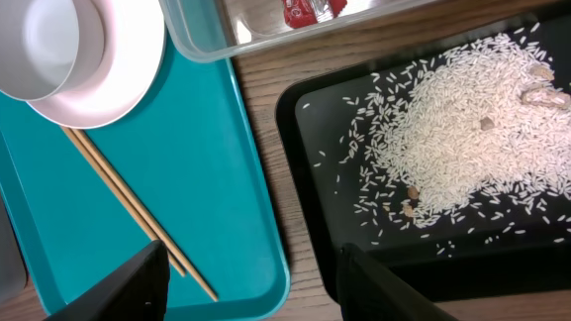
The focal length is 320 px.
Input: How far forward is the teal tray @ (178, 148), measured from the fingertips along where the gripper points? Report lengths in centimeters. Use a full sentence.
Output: The gripper's remaining advance to be level with the teal tray @ (178, 148) is 20.8 cm.
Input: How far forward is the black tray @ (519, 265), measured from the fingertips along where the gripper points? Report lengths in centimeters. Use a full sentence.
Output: The gripper's remaining advance to be level with the black tray @ (519, 265) is 11.8 cm.
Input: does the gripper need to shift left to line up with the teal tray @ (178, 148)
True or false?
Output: True
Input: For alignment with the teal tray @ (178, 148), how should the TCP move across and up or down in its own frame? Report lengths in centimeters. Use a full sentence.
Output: To center the teal tray @ (178, 148) on the tool axis, the gripper moves 7.2 cm to the left and 6.4 cm down.
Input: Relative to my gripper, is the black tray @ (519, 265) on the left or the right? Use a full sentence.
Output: Relative to my fingers, the black tray @ (519, 265) is on my right.
